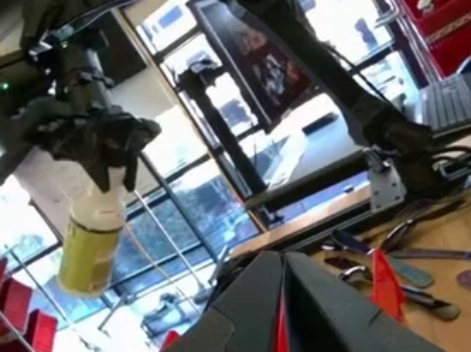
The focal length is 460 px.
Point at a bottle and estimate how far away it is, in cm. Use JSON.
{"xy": [96, 208], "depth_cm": 55.9}
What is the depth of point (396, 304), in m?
0.421
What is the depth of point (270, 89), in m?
1.206
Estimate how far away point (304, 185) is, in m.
1.241
